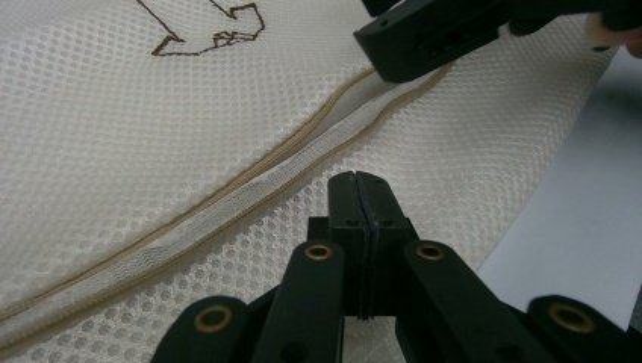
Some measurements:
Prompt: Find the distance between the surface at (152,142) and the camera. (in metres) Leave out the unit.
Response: 0.126

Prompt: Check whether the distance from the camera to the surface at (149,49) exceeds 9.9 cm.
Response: Yes.

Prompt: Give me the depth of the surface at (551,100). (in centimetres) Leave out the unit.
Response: 15.8

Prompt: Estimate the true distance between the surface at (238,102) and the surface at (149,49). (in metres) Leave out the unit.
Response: 0.055

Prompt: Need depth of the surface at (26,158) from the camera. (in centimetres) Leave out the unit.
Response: 11.7

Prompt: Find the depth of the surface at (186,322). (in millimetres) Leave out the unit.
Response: 56

